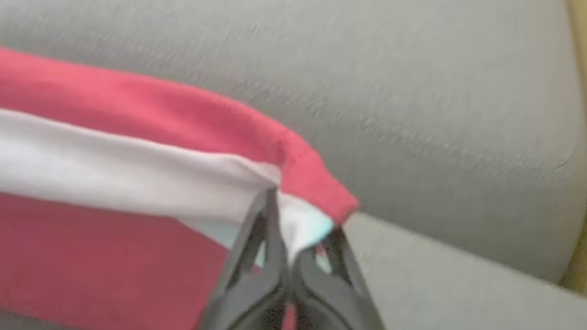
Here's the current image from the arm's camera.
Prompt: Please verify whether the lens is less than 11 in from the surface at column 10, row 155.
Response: yes

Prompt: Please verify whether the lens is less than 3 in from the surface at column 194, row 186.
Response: no

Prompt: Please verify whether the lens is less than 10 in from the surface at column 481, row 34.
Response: no

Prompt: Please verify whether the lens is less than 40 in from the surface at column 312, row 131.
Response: yes

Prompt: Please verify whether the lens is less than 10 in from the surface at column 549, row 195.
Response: no

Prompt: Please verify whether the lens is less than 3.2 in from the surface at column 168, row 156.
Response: no

